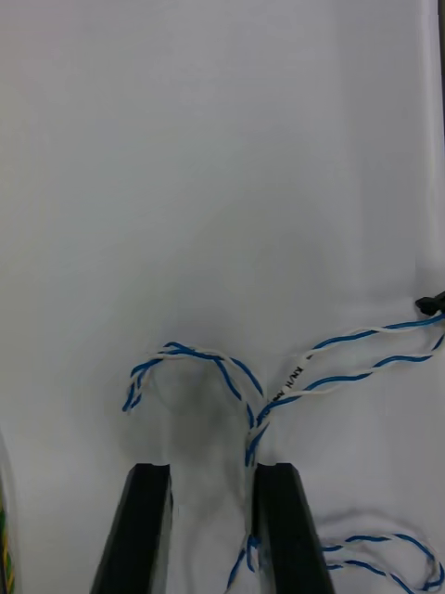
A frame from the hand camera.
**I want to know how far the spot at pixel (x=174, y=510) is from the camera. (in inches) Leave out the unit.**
4.6

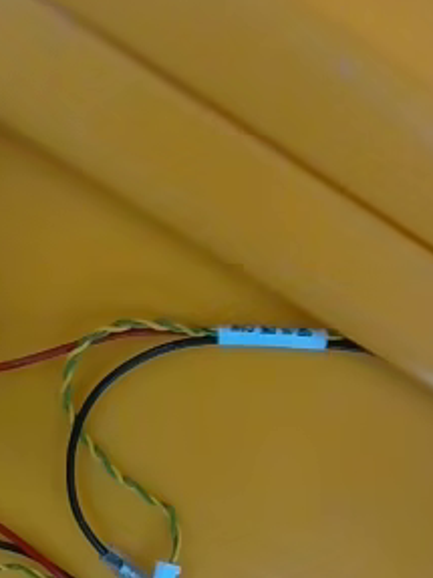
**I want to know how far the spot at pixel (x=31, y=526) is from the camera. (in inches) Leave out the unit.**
7.4

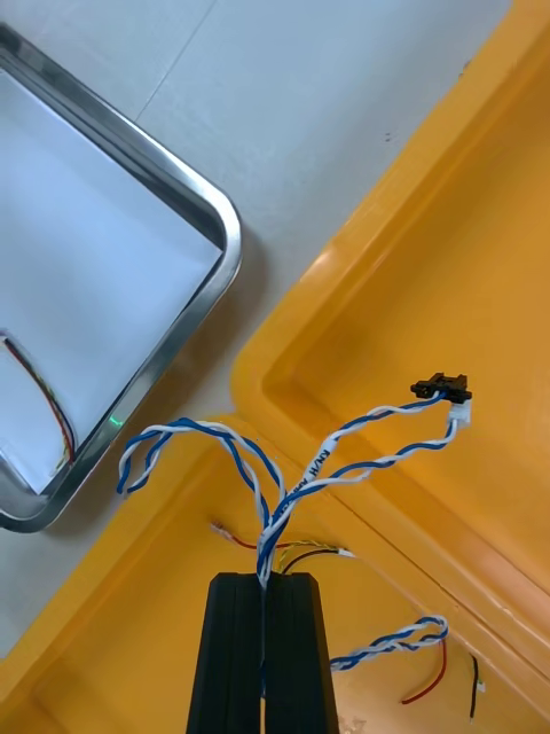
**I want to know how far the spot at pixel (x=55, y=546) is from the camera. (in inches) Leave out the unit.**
12.8

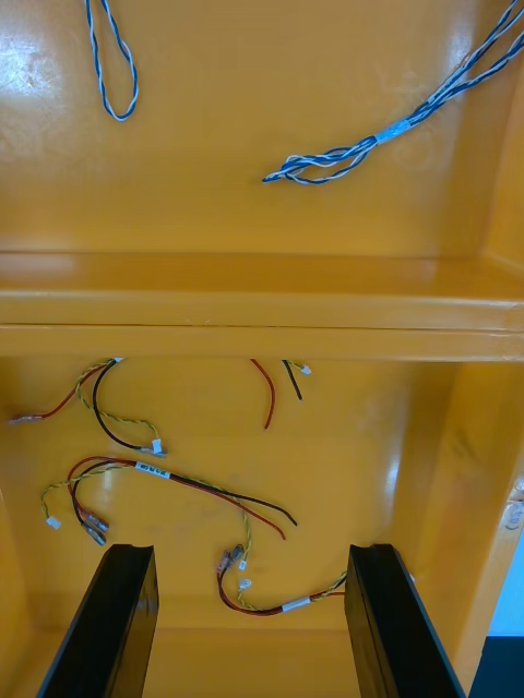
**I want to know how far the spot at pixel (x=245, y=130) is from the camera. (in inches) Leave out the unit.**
8.4

